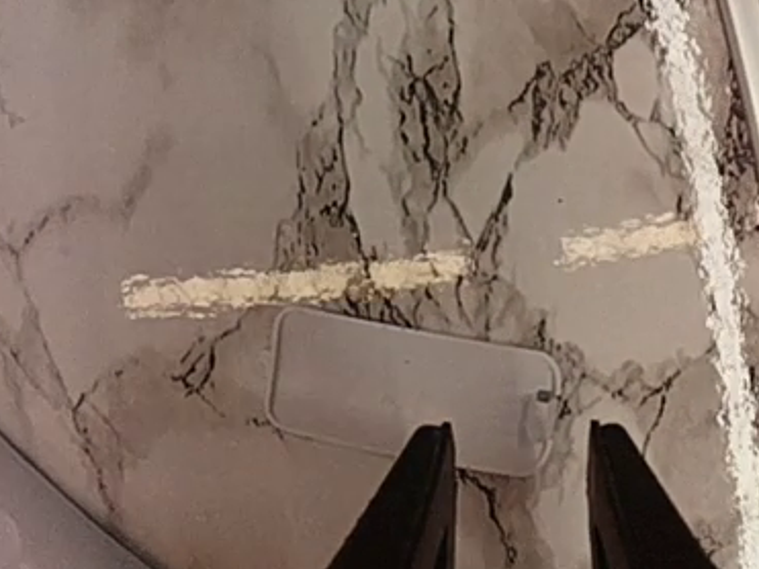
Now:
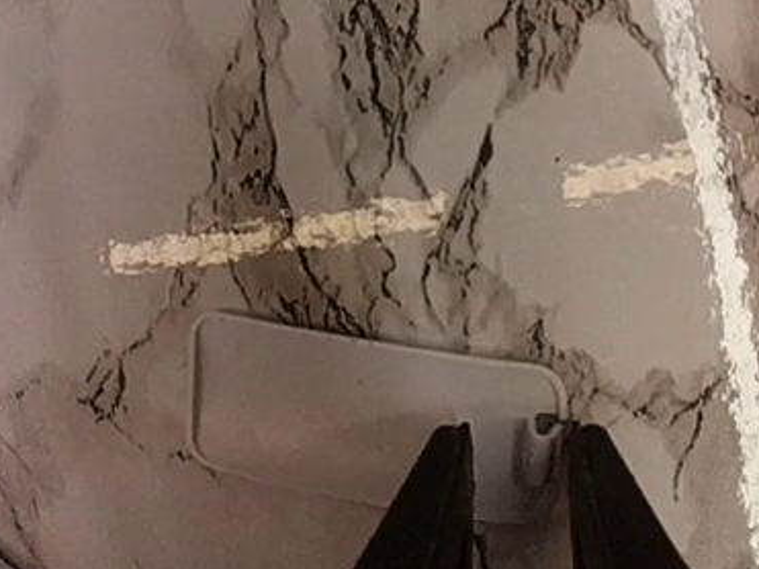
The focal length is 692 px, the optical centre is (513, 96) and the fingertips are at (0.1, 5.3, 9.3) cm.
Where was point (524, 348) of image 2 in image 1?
[531, 341]
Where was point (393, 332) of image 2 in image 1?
[433, 325]
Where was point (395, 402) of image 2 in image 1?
[432, 379]
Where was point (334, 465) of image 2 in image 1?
[381, 428]
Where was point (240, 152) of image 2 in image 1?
[321, 187]
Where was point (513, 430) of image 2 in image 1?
[520, 403]
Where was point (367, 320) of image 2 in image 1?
[413, 315]
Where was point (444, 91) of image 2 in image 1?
[478, 148]
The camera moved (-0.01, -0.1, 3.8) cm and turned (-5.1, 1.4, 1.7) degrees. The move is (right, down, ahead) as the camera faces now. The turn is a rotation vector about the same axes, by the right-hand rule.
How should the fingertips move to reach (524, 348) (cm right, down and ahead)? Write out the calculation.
In image 1: (531, 341)
Lens distortion: small
With the camera's turn undone = (531, 341) rotated by (5.1, -1.4, -1.7) degrees = (520, 273)
Parallax in y = 273 - 348 = -75 px
Pixels from centre = 273 - 96 = 177 px
Depth = (focal length * move down - pixels from centre * move ahead) / parallax = (692 * (-0.1) - 177 * 3.8) / (-75) = (-69.2 - 672.6) / (-75) = -741.8 / (-75) = 9.9 cm
Right of the camera ~ 0.2 cm
Down from the camera ~ 3.8 cm
From the fingertips = (right, down, depth) - fingertips = (0.2, 3.8, 9.9) - (0.1, 5.3, 9.3) = (0.1, -1.5, 0.6) cm
Between the fingers? maybe
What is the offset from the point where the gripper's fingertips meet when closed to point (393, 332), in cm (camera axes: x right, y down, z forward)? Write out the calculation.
In image 1: (433, 325)
Lens distortion: small
With the camera's turn undone = (433, 325) rotated by (5.1, -1.4, -1.7) degrees = (424, 261)
Parallax in y = 261 - 332 = -71 px
Pixels from centre = 261 - 96 = 165 px
Depth = (focal length * move down - pixels from centre * move ahead) / parallax = (692 * (-0.1) - 165 * 3.8) / (-71) = (-69.2 - 627) / (-71) = -696.2 / (-71) = 9.8 cm
Right of the camera ~ -1.8 cm
Down from the camera ~ 3.5 cm
From the fingertips = (right, down, depth) - fingertips = (-1.8, 3.5, 9.8) - (0.1, 5.3, 9.3) = (-1.9, -1.8, 0.5) cm
Between the fingers? maybe
